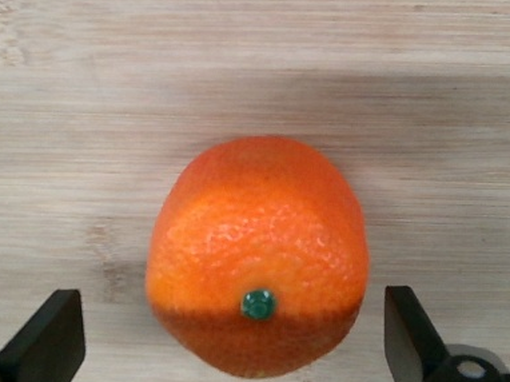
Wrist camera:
From the viewpoint of this photo, the cutting board at (499, 106) is 6.8 inches away.
The span of the orange at (257, 273) from edge to edge is 2.4 inches.
